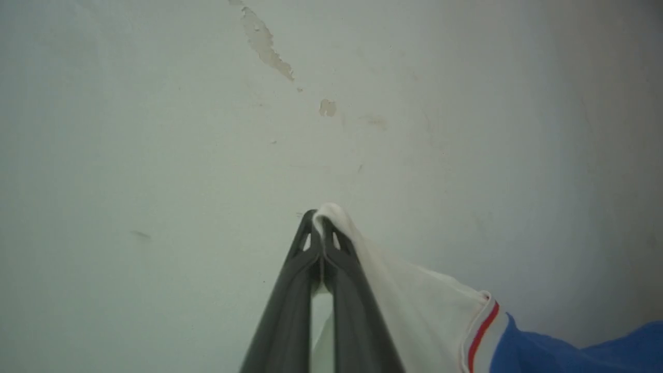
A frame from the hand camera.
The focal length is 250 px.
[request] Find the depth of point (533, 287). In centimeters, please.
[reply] 24 centimeters
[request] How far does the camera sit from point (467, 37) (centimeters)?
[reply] 32 centimeters
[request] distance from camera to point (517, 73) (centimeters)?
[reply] 33 centimeters
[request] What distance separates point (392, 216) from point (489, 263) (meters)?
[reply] 0.10 meters
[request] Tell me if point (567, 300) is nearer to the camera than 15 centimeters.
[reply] no
